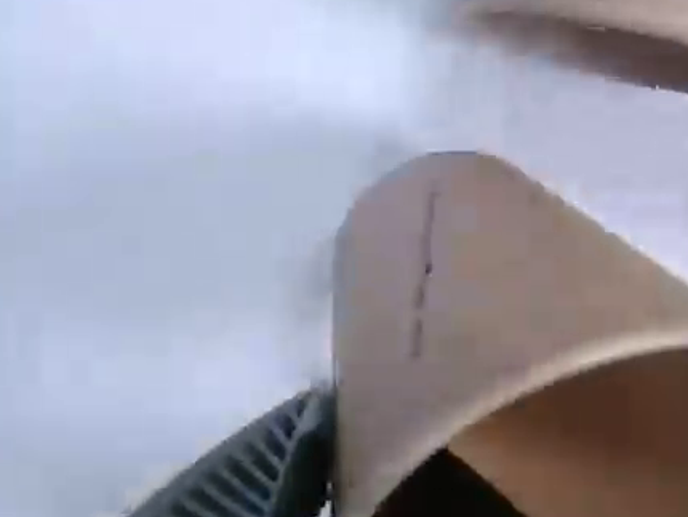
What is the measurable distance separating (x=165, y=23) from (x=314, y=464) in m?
0.138

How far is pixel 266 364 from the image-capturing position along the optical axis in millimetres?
236

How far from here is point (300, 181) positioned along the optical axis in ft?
0.707

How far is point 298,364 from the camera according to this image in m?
0.235

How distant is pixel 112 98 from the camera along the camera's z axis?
213 millimetres

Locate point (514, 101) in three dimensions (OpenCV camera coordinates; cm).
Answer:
(4.8, -4.4, 20.2)

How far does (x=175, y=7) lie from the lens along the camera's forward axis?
0.665 ft

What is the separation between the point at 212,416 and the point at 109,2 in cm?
13.1

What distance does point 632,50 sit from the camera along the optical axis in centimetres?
19.3

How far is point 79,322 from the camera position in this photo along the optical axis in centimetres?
23.8

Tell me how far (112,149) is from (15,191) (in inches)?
1.36

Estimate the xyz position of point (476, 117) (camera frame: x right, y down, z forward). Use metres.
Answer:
(0.037, -0.040, 0.204)

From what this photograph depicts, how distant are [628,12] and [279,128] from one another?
10.4 cm

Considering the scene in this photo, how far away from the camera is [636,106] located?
20.0 centimetres
